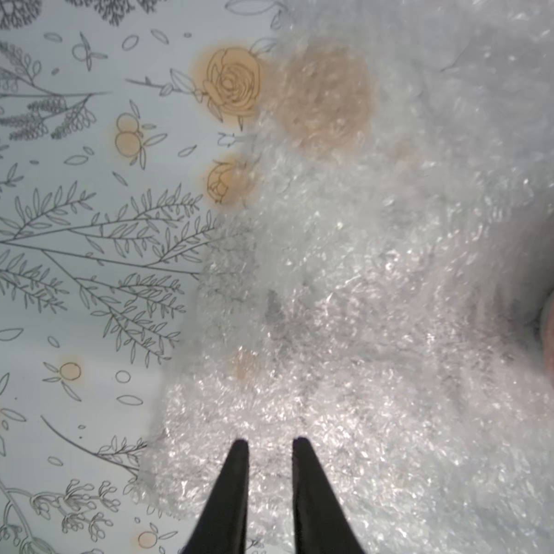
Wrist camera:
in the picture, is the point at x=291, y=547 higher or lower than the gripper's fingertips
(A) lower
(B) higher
(A)
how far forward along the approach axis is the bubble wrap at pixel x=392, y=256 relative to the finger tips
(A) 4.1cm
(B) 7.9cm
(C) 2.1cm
(B)
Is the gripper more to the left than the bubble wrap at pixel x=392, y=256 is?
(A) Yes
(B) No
(A)
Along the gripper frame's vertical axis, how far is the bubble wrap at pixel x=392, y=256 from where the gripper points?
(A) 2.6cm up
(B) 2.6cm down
(A)
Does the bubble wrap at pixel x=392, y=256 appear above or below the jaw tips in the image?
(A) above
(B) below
(A)
